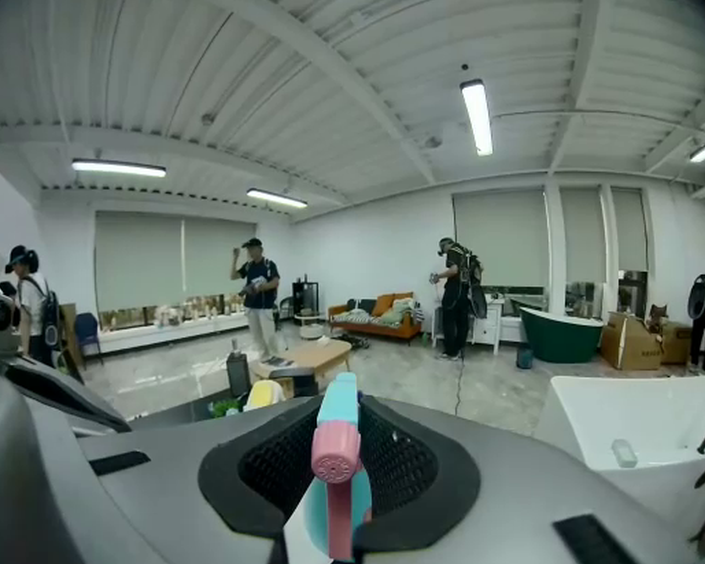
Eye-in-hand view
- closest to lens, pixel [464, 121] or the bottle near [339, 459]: The bottle near [339, 459]
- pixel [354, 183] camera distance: 372cm
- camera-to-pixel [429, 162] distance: 291cm
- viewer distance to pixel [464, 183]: 323cm
